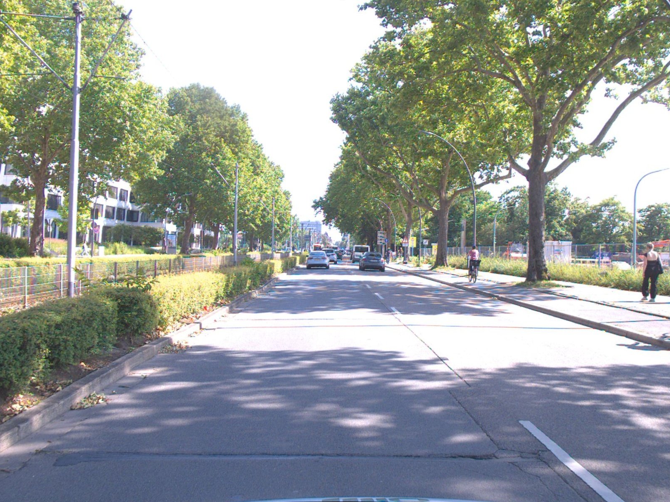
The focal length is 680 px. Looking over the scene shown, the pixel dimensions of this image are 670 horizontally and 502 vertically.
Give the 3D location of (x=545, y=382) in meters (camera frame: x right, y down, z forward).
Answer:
(2.55, 1.52, 8.20)

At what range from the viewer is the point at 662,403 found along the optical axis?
23.5 ft

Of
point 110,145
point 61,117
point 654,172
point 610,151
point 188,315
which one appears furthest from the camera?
point 110,145

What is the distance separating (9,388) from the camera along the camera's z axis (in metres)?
5.90

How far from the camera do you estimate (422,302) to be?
20.5m

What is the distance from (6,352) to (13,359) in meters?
0.16

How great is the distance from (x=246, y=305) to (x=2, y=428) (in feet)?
46.7

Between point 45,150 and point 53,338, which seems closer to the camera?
point 53,338

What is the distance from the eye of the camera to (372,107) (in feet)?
166

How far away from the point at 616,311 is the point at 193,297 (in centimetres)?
1105

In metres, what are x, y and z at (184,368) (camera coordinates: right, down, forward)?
(-1.97, 1.47, 8.92)

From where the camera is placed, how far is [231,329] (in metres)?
13.6

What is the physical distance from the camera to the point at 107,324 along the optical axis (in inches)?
333

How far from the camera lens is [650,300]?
20566mm

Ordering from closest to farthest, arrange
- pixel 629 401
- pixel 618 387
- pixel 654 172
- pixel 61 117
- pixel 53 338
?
pixel 53 338 → pixel 629 401 → pixel 618 387 → pixel 654 172 → pixel 61 117

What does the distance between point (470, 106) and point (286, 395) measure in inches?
1121

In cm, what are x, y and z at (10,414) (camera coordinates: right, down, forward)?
(-287, 138, 602)

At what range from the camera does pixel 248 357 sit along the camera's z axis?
32.3 feet

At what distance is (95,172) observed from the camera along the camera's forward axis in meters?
54.3

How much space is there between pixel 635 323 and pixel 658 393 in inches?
300

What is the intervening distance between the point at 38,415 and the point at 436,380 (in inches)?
174

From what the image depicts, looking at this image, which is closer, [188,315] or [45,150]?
[188,315]

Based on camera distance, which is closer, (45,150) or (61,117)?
(61,117)
